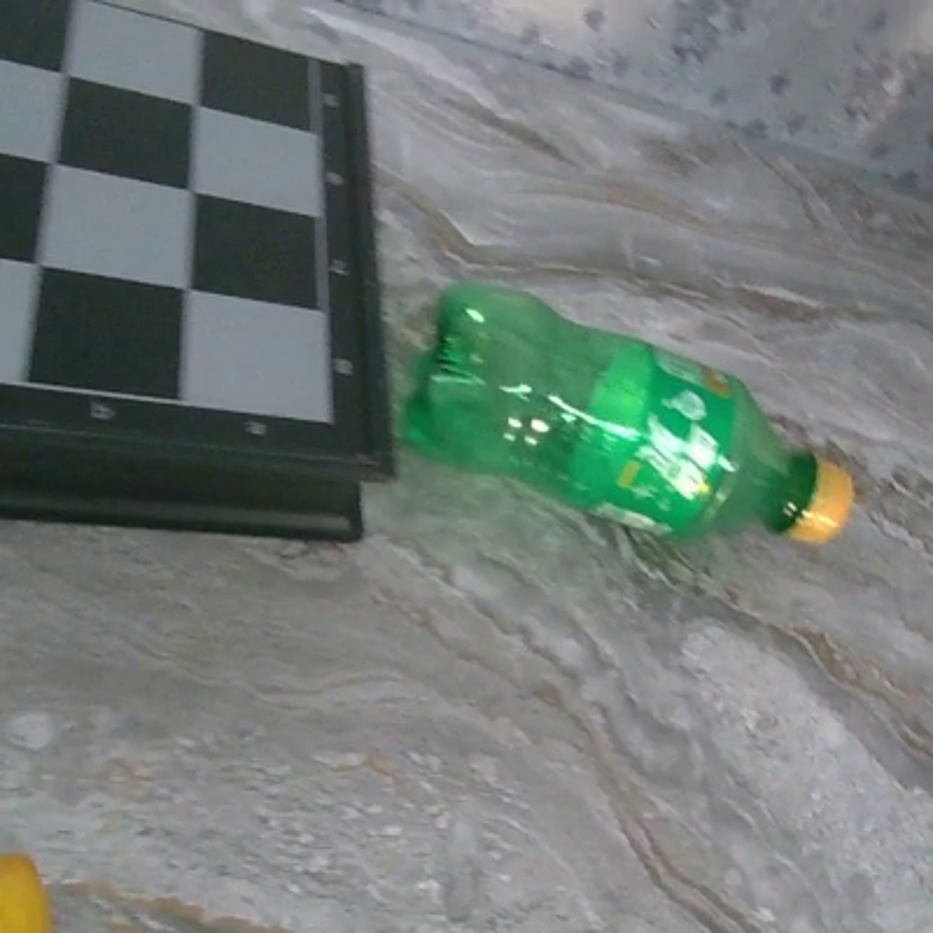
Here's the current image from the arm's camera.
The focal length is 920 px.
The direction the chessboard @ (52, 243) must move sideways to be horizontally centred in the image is right.
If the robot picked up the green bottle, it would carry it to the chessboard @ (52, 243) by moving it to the left in the frame.
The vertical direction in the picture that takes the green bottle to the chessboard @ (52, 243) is up.
